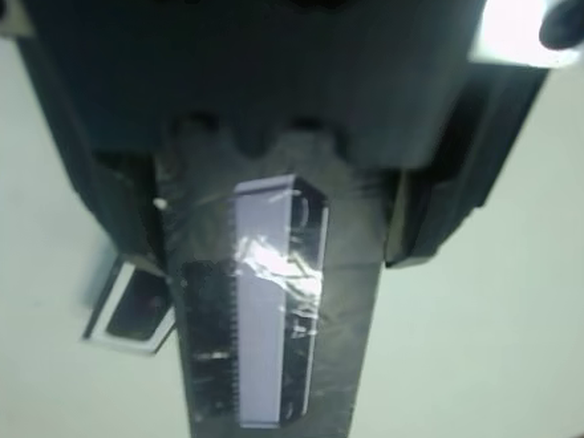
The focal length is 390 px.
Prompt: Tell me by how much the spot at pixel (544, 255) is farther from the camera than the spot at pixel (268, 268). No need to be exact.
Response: Roughly 7 in

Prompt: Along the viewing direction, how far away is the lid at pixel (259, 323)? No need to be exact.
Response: Roughly 4 in

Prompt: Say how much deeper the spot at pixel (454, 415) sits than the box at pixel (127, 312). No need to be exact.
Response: Roughly 7 in

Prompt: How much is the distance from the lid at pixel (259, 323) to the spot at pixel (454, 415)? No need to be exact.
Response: Roughly 17 in

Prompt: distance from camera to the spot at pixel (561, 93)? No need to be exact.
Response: Roughly 8 in

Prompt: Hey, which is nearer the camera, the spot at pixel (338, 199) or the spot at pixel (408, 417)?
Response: The spot at pixel (338, 199)

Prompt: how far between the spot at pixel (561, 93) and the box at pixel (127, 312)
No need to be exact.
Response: Roughly 11 in

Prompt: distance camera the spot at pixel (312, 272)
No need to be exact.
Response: Roughly 4 in

